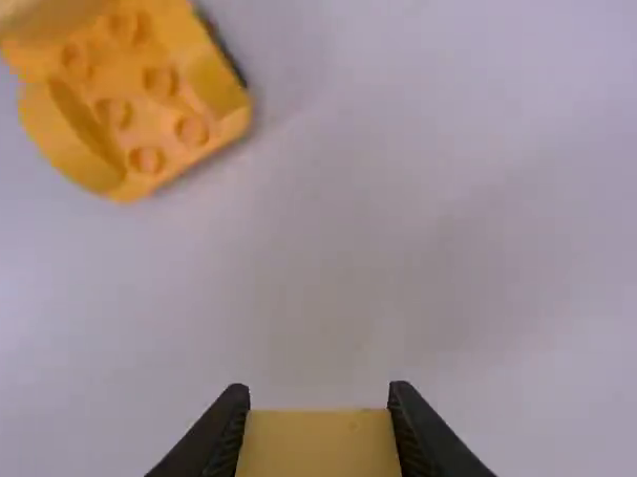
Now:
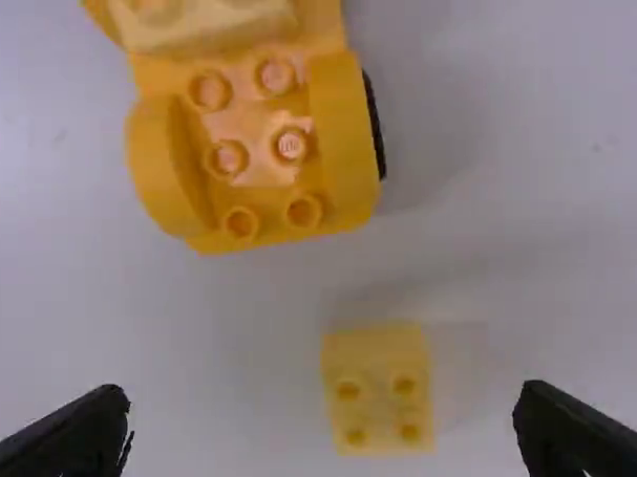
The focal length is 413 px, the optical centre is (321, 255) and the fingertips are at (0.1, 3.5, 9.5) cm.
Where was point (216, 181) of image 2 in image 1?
[113, 131]
